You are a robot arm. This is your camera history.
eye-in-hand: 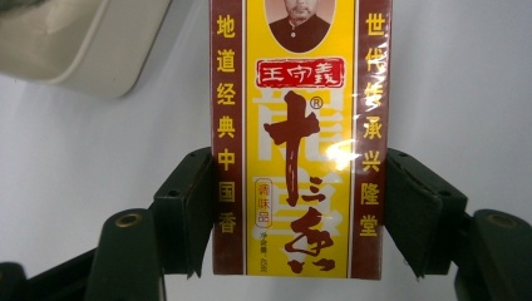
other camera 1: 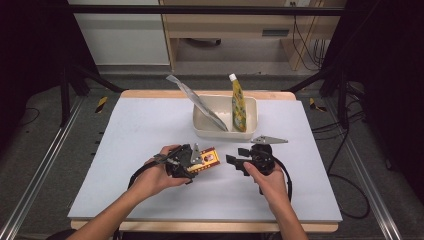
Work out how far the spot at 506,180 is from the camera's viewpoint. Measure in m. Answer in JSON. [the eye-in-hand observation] {"estimate_m": 0.121}
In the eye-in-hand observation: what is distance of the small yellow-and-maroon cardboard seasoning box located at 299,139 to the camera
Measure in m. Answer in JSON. {"estimate_m": 0.081}
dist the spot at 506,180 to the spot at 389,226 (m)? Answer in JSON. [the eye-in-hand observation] {"estimate_m": 0.081}
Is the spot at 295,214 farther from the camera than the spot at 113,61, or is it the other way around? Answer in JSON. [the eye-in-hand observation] {"estimate": "spot at 113,61"}
